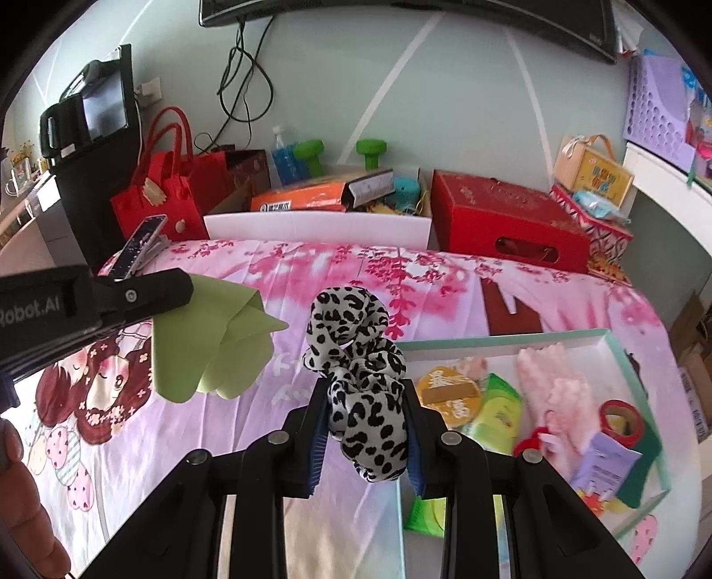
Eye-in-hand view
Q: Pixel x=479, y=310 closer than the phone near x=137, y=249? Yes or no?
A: yes
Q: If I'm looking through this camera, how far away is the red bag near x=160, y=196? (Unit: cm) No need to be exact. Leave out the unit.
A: 42
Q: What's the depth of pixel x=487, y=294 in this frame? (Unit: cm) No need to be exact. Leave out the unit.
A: 33
